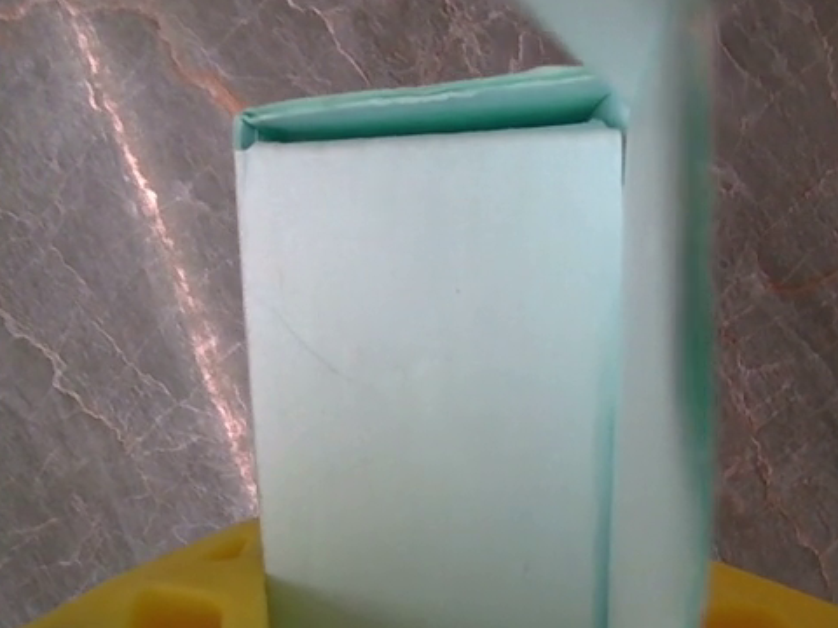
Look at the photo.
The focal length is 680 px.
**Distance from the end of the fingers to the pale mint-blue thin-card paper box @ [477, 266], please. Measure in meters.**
0.048

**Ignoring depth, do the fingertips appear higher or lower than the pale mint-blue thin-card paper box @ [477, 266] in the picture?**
lower

